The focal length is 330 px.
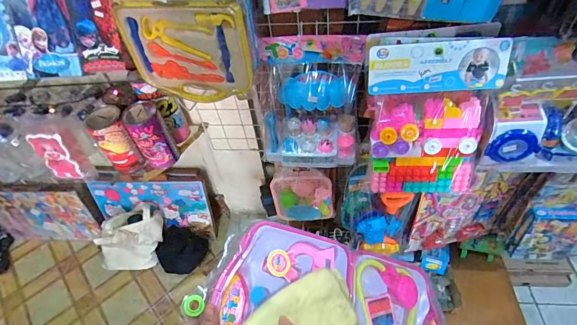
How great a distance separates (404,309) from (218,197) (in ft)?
3.976

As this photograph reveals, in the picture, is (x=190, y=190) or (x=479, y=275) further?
(x=190, y=190)

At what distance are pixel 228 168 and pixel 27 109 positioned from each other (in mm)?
734

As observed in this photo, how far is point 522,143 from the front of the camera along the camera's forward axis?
60.7cm

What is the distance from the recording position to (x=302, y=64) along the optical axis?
0.704 m

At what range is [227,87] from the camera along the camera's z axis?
2.020 ft

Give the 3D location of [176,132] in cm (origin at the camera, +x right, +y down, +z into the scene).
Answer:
(-37.7, -10.3, 112.3)

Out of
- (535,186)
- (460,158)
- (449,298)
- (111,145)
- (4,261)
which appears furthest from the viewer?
(4,261)

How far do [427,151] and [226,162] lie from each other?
100.0cm

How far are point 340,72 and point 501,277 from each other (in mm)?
982

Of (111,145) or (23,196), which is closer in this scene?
(111,145)

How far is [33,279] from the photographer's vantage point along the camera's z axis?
153.7cm

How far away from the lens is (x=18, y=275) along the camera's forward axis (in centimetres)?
153.4

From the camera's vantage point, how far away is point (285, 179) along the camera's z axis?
0.966 meters

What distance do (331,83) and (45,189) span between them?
133.1 centimetres

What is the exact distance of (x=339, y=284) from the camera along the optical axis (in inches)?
15.72

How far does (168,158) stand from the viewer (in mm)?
1067

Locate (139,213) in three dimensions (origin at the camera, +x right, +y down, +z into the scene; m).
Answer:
(-0.635, 0.216, 1.422)

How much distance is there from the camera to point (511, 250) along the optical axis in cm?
103.3

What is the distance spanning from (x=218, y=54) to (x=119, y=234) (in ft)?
3.774

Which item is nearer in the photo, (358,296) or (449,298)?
(358,296)

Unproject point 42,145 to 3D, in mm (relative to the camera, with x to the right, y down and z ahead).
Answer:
(-751, -50, 1018)

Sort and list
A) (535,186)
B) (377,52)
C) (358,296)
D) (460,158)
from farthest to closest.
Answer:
(535,186) → (460,158) → (377,52) → (358,296)
